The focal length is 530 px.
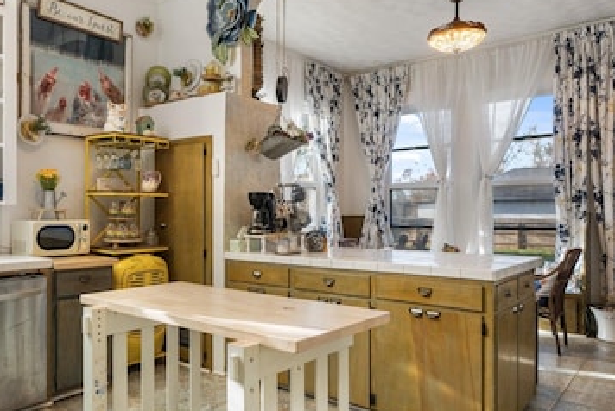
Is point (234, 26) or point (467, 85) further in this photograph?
point (467, 85)

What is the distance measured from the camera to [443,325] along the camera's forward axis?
9.29 feet

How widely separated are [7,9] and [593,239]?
5.45 m

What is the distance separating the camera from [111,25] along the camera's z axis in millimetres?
4124

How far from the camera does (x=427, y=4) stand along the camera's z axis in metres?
4.97

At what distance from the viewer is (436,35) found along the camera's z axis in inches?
176

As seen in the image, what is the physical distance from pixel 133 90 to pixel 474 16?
324 cm

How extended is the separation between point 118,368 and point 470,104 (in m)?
5.12

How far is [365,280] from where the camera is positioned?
307 centimetres

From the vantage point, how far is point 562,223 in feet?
18.4

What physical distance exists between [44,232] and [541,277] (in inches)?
167

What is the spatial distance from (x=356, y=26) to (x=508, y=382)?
3.78 m

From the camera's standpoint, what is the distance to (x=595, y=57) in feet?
18.2

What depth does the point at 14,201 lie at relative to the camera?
3206 mm

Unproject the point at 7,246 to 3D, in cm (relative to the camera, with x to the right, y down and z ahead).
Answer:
(-207, 28, 337)

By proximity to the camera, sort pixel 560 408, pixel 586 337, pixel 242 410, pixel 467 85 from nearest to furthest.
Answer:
pixel 242 410 → pixel 560 408 → pixel 586 337 → pixel 467 85

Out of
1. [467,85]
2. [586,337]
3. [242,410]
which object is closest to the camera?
[242,410]

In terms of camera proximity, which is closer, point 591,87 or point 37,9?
point 37,9

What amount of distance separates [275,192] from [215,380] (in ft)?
4.82

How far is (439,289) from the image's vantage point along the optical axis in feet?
9.37

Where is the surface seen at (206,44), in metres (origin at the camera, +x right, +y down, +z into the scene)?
(-0.82, -1.27, 4.17)

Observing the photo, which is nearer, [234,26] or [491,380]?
[491,380]

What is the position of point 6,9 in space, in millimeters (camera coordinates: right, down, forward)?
(-1944, -1265, 3217)
